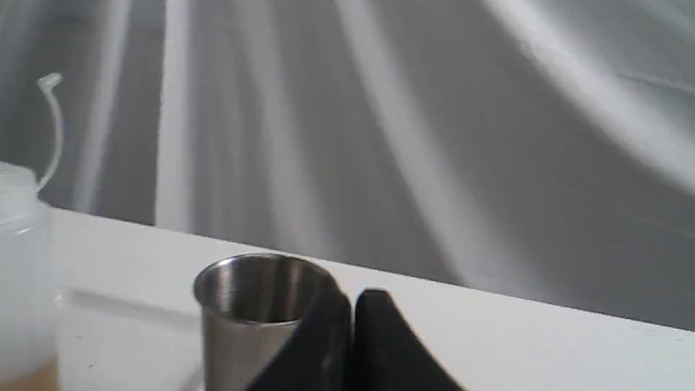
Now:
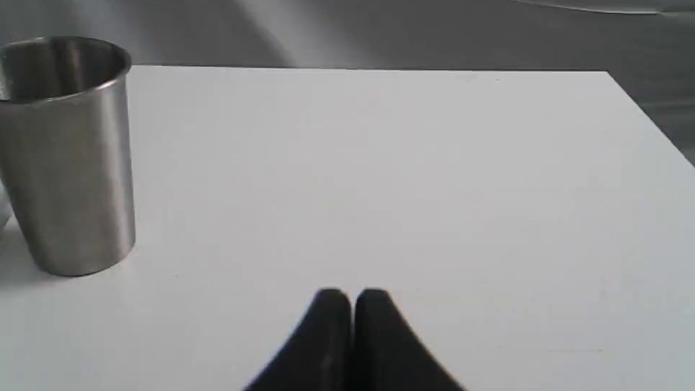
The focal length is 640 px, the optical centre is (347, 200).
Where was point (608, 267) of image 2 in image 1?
out of view
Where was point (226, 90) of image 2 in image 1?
[401, 302]
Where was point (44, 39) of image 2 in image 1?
[270, 250]
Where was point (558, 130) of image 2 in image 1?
out of view
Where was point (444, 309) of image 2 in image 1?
out of view
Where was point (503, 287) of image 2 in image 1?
out of view
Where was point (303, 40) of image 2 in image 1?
[472, 249]
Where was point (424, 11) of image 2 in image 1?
[602, 241]
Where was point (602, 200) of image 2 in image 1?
out of view
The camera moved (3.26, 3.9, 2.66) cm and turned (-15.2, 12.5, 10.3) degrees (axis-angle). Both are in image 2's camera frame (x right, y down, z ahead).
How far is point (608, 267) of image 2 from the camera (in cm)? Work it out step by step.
In image 1: out of view, so can't triangulate
Estimated depth ≈ 43.9 cm
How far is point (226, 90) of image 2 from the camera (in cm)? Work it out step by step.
In image 1: (401, 302)
Lens distortion: small
With the camera's turn undone = (401, 302) rotated by (15.2, -12.5, -10.3) degrees = (263, 133)
Parallax in y = 133 − 90 = 43 px
Pixels from centre = 133 − 200 = -67 px
Depth = (focal length × move down − pixels from centre × move ahead) ÷ parallax = (640 × 3.9 − (-67) × 2.66) ÷ 43 = (2496 − (-178.22)) ÷ 43 = 2674.22 ÷ 43 = 62.2 cm
